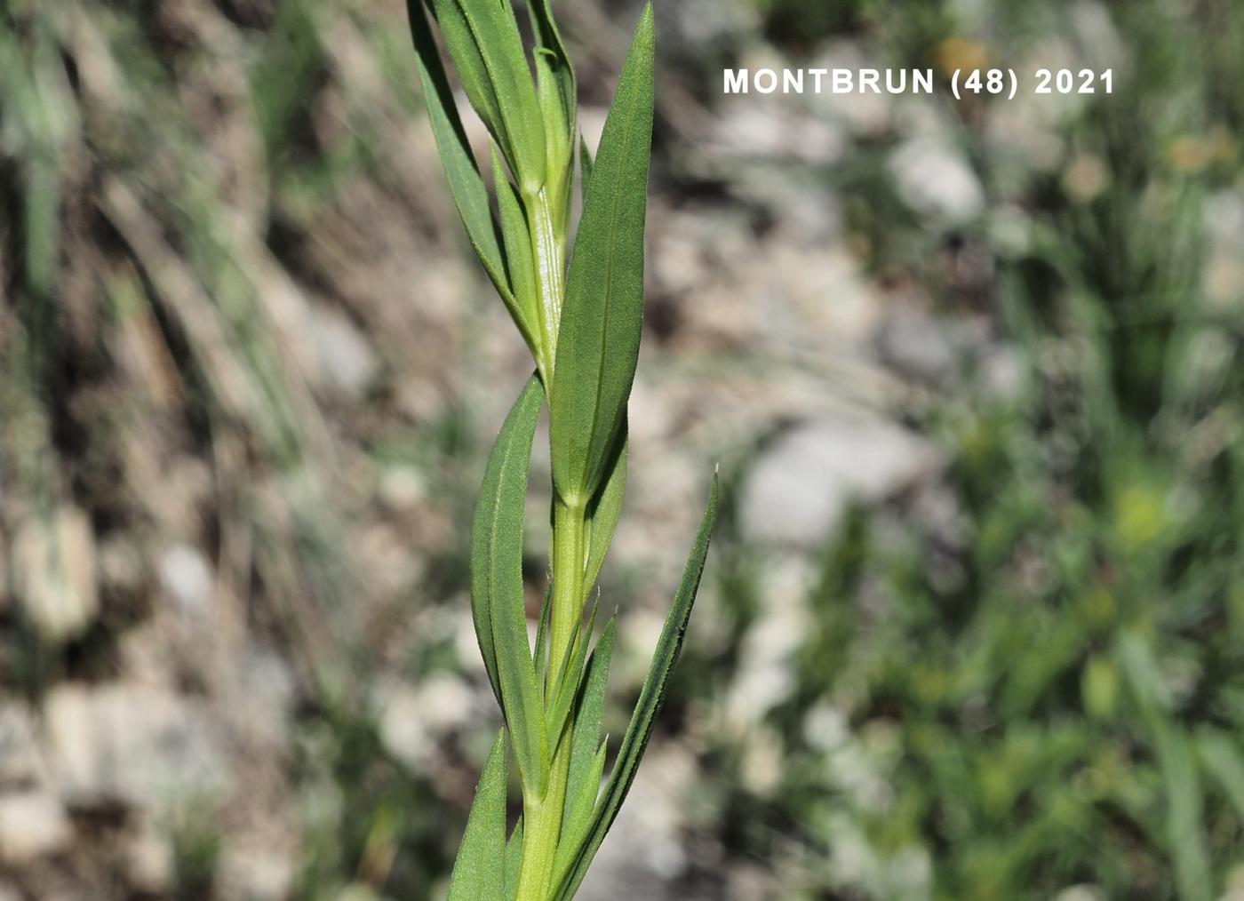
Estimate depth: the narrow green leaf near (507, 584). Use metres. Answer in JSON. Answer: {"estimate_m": 0.120}
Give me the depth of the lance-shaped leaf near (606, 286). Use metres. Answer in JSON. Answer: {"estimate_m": 0.116}
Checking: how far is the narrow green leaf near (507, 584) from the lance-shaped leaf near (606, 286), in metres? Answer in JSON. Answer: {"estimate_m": 0.020}
